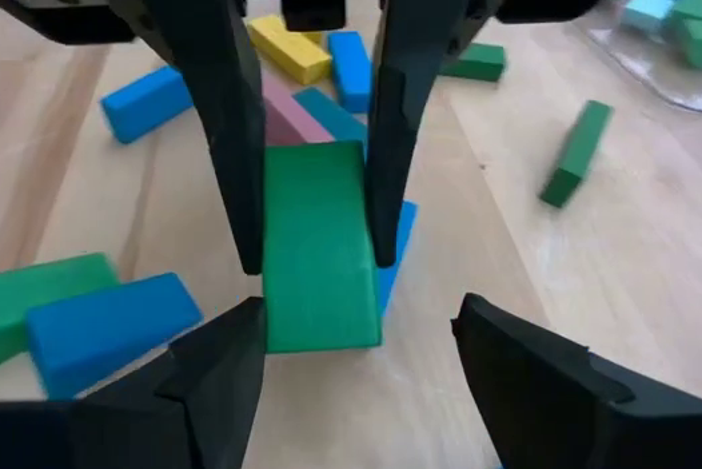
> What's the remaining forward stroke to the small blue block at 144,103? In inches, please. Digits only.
6.3
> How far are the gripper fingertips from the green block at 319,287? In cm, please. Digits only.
1.3
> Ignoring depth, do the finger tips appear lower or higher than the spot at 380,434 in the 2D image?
higher
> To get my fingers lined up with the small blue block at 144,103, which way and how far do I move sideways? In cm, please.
left 11.2
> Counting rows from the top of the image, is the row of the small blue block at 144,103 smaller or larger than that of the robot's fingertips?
smaller
